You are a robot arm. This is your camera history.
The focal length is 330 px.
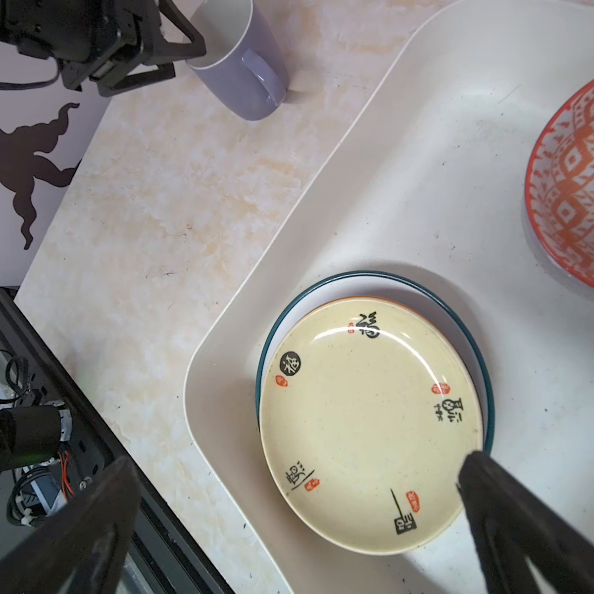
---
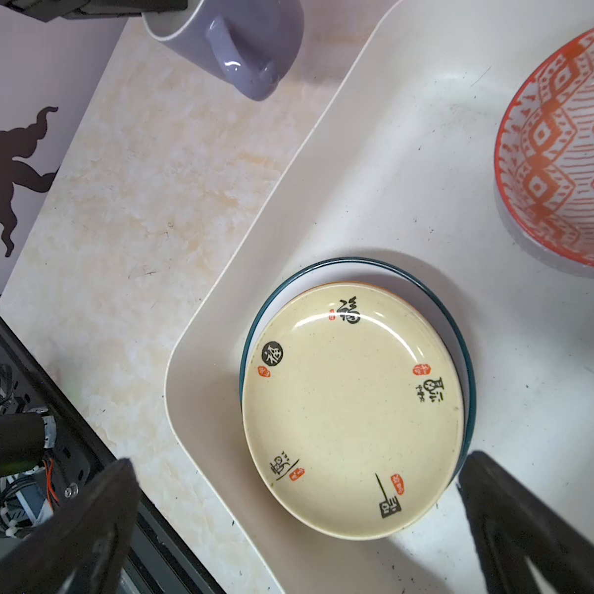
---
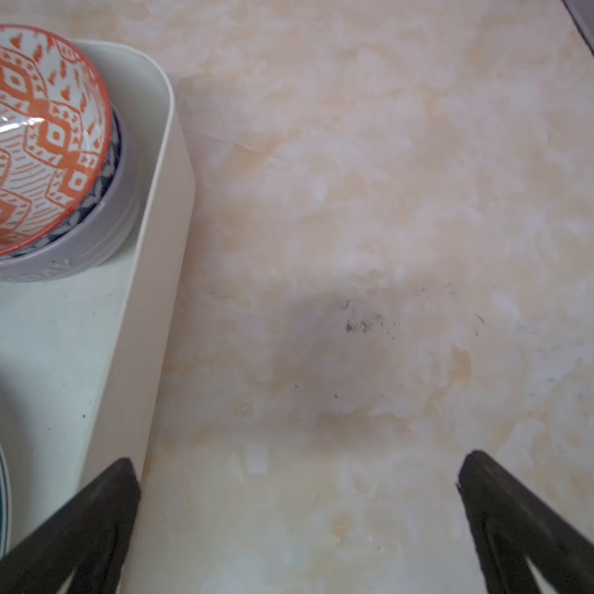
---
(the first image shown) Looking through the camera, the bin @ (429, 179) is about 289 millimeters away.
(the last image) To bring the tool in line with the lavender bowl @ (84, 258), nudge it left.
